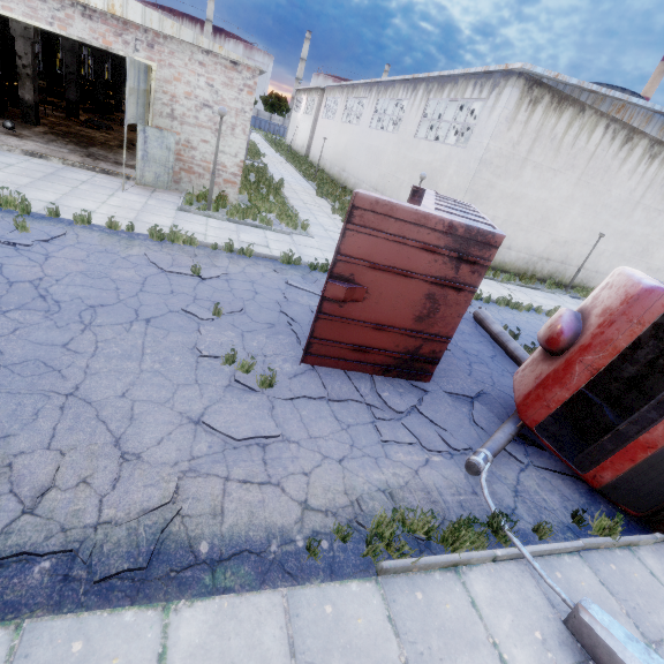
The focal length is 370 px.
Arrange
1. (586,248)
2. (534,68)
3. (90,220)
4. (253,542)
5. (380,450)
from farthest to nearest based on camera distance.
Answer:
(586,248) > (534,68) > (90,220) > (380,450) > (253,542)

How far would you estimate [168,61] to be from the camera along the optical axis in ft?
41.5

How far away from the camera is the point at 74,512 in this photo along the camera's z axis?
3.49m

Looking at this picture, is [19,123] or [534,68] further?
[19,123]

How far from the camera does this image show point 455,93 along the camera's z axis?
1836cm

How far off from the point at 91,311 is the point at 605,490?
8.72 m

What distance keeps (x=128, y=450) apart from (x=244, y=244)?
837cm

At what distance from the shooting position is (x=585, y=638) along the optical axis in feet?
12.2

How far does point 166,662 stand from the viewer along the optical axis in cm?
281

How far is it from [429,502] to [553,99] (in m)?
18.1

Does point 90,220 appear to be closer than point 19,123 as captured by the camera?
Yes

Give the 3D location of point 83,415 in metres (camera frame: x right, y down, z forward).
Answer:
(-3.01, 1.00, 4.43)

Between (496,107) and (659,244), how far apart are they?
1421cm

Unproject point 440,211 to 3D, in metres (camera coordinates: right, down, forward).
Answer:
(1.93, -2.16, 6.57)

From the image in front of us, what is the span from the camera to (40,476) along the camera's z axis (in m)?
3.64

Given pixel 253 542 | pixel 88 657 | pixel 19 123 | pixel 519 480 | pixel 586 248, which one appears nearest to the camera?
pixel 88 657

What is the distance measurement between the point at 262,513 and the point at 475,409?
463 cm

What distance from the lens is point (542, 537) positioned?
16.0ft

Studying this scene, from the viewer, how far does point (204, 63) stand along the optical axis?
42.4 ft

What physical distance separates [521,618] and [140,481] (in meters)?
4.27

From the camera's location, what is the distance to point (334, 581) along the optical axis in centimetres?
369

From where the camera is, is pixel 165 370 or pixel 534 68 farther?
pixel 534 68

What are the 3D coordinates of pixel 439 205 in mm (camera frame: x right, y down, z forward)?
(2200, -2595, 7545)
